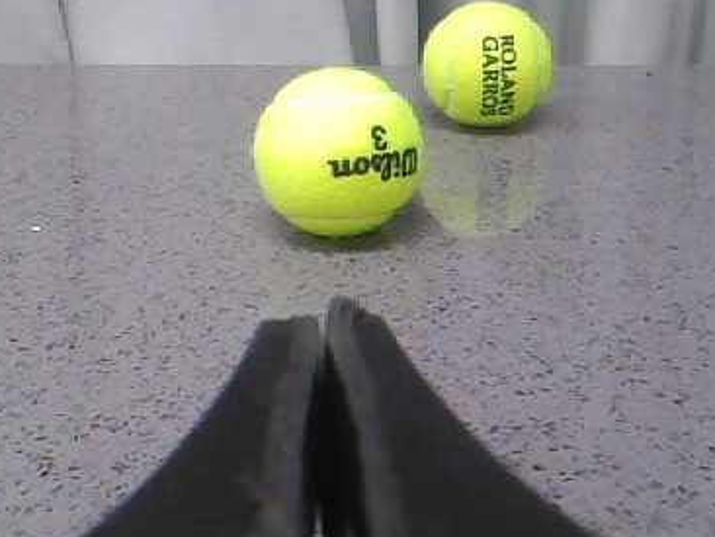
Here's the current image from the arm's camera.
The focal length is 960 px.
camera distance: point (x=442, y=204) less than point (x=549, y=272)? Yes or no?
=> no
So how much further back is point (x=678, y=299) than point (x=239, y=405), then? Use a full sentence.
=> The distance from the camera to point (x=678, y=299) exceeds that to point (x=239, y=405) by 9.9 inches.
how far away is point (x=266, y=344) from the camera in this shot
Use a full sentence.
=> The distance between the lens and point (x=266, y=344) is 4.4 inches.
